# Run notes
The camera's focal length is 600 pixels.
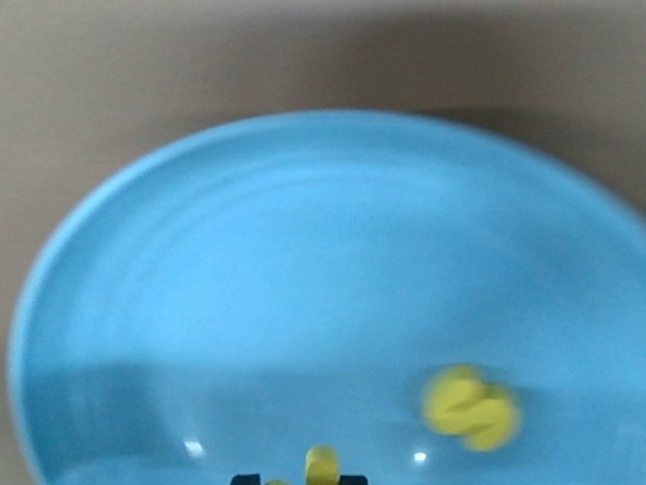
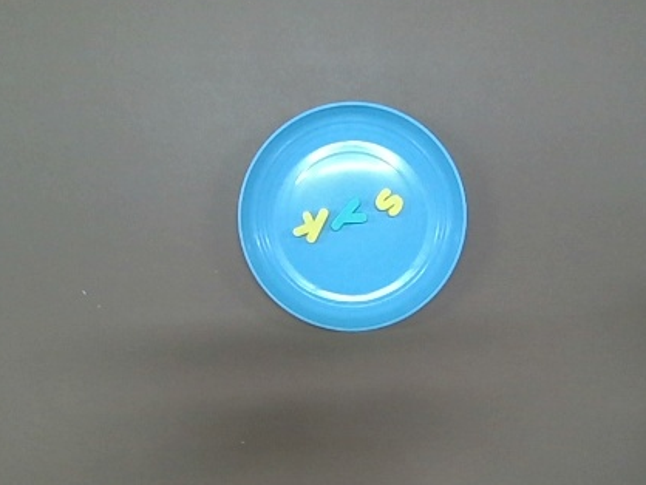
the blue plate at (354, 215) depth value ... 53 centimetres.
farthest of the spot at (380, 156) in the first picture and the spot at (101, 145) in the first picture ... The spot at (101, 145) in the first picture.
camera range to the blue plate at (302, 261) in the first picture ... 16 centimetres.
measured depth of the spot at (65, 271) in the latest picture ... 54 centimetres.
